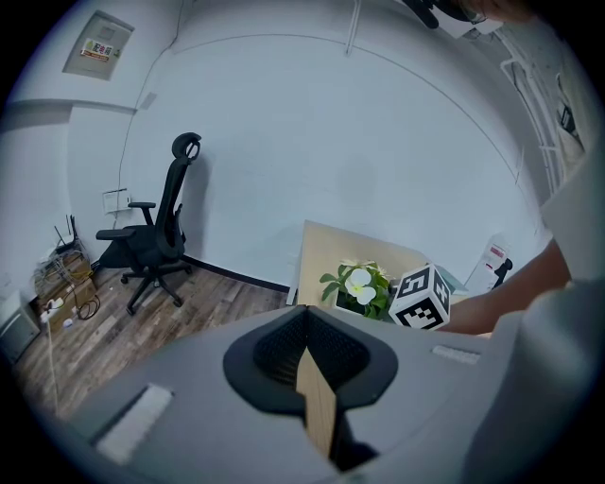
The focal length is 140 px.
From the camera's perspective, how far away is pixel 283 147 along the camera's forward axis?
2.647 feet

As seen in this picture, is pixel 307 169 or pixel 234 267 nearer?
pixel 307 169

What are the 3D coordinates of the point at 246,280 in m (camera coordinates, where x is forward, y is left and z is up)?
(1.237, 0.531, -0.378)

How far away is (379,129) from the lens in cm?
71.7

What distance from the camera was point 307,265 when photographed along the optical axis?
450 millimetres

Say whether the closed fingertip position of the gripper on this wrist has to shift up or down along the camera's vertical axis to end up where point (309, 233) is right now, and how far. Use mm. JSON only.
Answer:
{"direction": "up", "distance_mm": 81}

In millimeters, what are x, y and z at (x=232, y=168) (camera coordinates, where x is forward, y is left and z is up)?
(864, 494, 487)

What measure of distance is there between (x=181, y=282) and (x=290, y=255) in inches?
39.40

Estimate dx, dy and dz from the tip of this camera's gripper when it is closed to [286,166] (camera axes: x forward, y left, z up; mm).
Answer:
(744, 117, 519)

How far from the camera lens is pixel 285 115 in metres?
0.72

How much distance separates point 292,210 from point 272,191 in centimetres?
18.5

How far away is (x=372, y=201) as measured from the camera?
904 millimetres

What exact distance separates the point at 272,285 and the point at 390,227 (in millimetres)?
1087

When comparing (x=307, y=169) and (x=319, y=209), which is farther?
(x=319, y=209)

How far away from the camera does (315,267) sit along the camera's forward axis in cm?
44.8

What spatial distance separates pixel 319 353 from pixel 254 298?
121.3cm

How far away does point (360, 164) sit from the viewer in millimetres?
820

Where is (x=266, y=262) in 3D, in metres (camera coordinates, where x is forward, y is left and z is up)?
(1.140, 0.310, -0.188)

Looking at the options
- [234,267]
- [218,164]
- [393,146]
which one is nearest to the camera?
[393,146]

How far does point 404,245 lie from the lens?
39.92 inches

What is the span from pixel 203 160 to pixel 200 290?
1.03 m

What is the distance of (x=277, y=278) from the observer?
47.25 inches

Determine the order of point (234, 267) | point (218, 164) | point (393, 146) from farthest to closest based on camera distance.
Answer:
point (234, 267) → point (218, 164) → point (393, 146)

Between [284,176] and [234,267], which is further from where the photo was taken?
[234,267]

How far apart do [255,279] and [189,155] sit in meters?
1.10

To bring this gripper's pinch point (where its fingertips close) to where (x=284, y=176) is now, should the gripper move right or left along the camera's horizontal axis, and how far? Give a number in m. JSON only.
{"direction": "left", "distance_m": 0.137}

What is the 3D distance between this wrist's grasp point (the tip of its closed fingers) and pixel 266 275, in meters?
1.16
